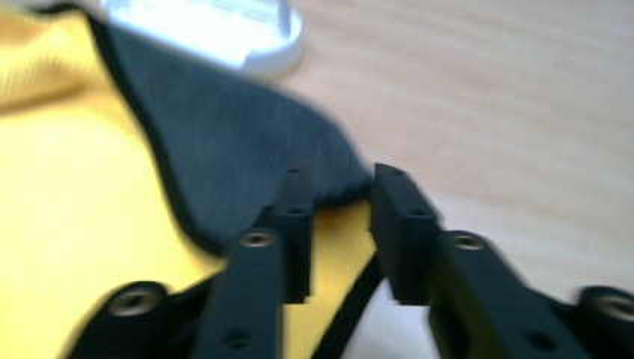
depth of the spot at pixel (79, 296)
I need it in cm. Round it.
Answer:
14 cm
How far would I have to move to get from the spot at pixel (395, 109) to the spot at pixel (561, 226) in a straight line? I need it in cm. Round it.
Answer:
12 cm
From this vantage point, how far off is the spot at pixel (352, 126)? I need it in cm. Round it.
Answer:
21 cm
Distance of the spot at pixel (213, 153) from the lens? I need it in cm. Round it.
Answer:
17 cm
